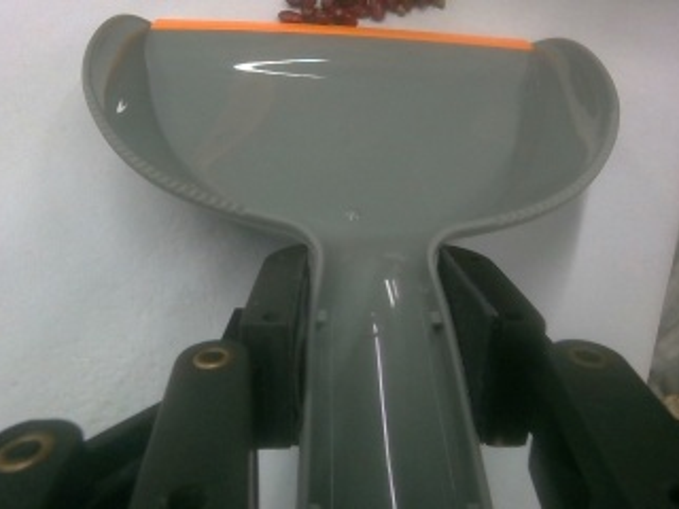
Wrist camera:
Prompt: In this photo, does the dustpan @ (346, 136) lie less than 0.3 meters from the point the shot was taken from? (yes/no)
Response: Yes.

Prompt: How far do you reckon the dustpan @ (346, 136) is from the point at (665, 183), in m?
Response: Approximately 0.137 meters.

Prompt: Estimate the real-world distance between the point at (202, 100) and the point at (635, 73). Use m.
Response: Approximately 0.209 meters.

